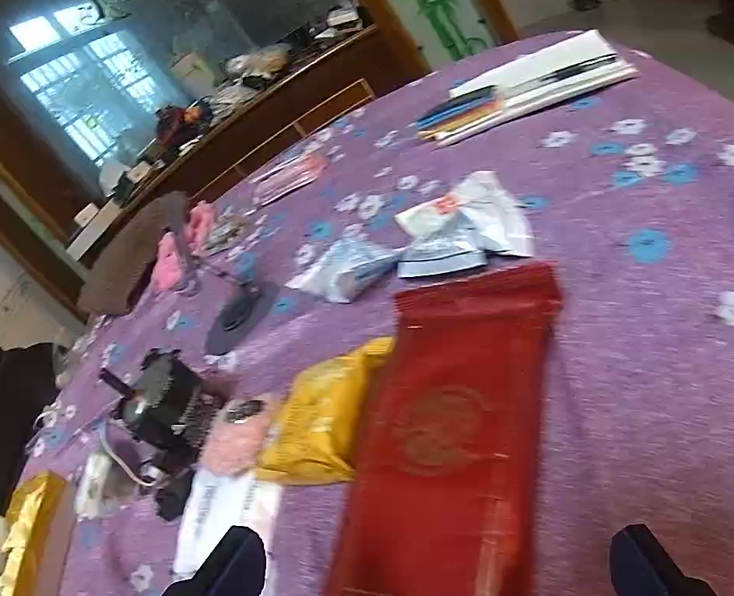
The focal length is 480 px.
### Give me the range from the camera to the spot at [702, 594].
5.8 centimetres.

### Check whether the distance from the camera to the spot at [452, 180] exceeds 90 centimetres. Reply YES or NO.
NO.

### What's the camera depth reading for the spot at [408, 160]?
44.4 centimetres.

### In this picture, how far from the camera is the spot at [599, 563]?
11.9 centimetres.

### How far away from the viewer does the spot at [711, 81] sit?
162.4 centimetres.

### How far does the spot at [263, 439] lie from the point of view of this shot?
23.0 centimetres.

